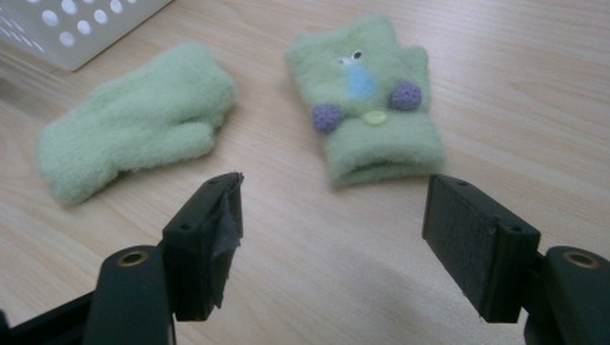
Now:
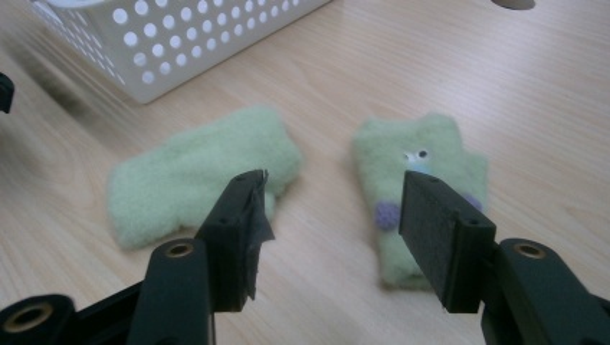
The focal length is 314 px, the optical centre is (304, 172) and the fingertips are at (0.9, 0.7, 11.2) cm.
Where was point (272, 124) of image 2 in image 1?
[198, 55]
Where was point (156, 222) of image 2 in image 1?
[90, 170]
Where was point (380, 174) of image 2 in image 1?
[314, 81]
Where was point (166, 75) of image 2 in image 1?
[89, 35]
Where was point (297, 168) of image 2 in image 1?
[230, 94]
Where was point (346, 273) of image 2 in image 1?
[294, 184]
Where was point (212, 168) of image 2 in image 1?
[140, 108]
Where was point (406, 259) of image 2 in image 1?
[347, 152]
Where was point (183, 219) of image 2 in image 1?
[118, 162]
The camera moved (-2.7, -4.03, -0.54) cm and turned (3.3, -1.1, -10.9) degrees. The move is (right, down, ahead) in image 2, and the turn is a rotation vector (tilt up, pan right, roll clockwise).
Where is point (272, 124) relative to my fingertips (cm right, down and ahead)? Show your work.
Match in image 1: (198, 55)
Lens distortion: small
With the camera's turn undone = (198, 55) rotated by (-3.3, 1.1, 10.9) degrees = (228, 59)
Shift in y = 59 - 124 = -65 px
Pixels from centre = 59 - 172 = -113 px
Depth = (focal length × move down - pixels from centre × move ahead) / shift = (314 × (-4.03) - (-113) × (-0.54)) / (-65) = (-1265.42 - 61.02) / (-65) = -1326.44 / (-65) = 20.4 cm
Right of the camera = (x - centre x) × depth / focal length = (272 - 304) × 20.4 / 314 = -2.1 cm
Down from the camera = (y - centre y) × depth / focal length = (124 - 172) × 20.4 / 314 = -3.1 cm
From the fingertips = (right, down, depth) - fingertips = (-2.1, -3.1, 20.4) - (0.9, 0.7, 11.2) = (-3.0, -3.8, 9.2) cm
Would the fingertips close on that exact spot? no
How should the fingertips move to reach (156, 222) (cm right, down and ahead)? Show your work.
Match in image 1: (90, 170)
Lens distortion: small
With the camera's turn undone = (90, 170) rotated by (-3.3, 1.1, 10.9) degrees = (102, 149)
Shift in y = 149 - 222 = -73 px
Pixels from centre = 149 - 172 = -23 px
Depth = (focal length × move down - pixels from centre × move ahead) / shift = (314 × (-4.03) - (-23) × (-0.54)) / (-73) = (-1265.42 - 12.42) / (-73) = -1277.84 / (-73) = 17.5 cm
Right of the camera = (x - centre x) × depth / focal length = (156 - 304) × 17.5 / 314 = -8.2 cm
Down from the camera = (y - centre y) × depth / focal length = (222 - 172) × 17.5 / 314 = 2.8 cm
From the fingertips = (right, down, depth) - fingertips = (-8.2, 2.8, 17.5) - (0.9, 0.7, 11.2) = (-9.1, 2.1, 6.3) cm
Would the fingertips close on that exact spot? no
